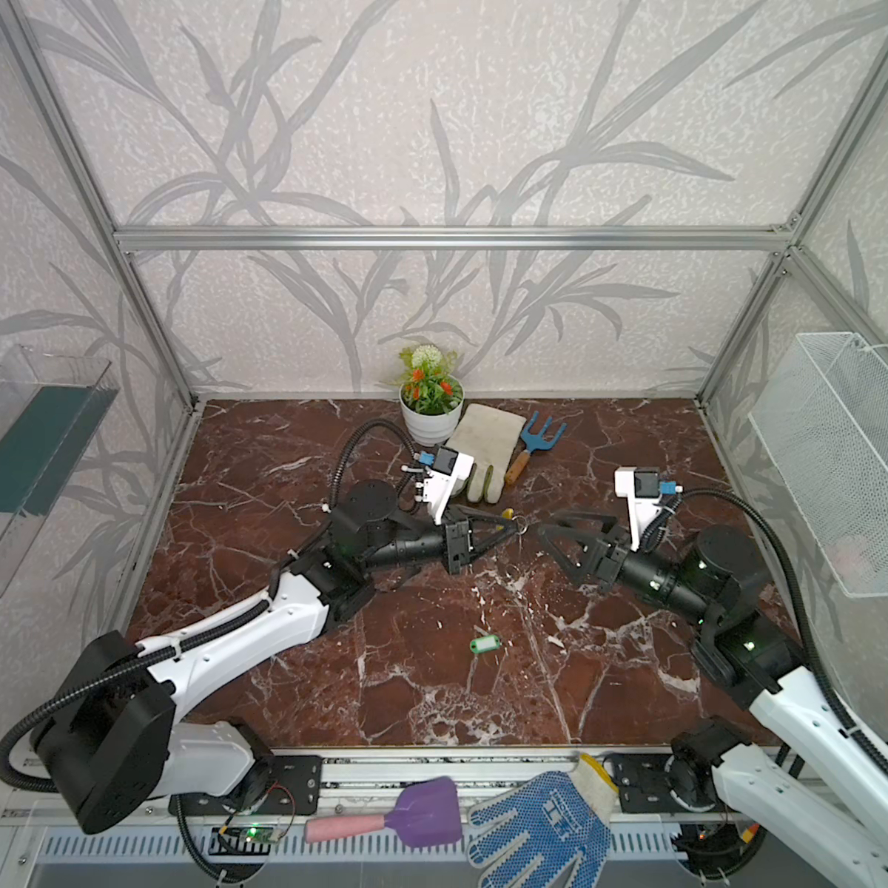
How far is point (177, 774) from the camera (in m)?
0.530
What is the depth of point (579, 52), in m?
0.783
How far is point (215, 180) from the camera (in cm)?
90.9
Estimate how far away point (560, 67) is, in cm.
79.7
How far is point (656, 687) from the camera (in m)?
0.841
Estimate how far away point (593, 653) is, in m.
0.874
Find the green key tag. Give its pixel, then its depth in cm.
(481, 644), 87.9 cm
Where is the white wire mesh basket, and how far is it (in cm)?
(875, 512), 79.7 cm
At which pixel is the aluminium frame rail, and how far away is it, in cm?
(126, 236), 95.9 cm
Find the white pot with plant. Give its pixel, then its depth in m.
(432, 393), 1.028 m
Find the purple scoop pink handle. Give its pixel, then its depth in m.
(428, 812), 0.726 m
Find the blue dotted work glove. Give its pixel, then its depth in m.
(567, 815), 0.724 m
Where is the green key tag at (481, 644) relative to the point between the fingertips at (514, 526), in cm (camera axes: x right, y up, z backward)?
-2.2, -22.0, -19.0
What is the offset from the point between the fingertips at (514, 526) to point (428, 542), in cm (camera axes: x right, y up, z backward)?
-10.9, -1.2, 4.6
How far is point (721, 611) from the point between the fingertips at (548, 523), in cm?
21.0
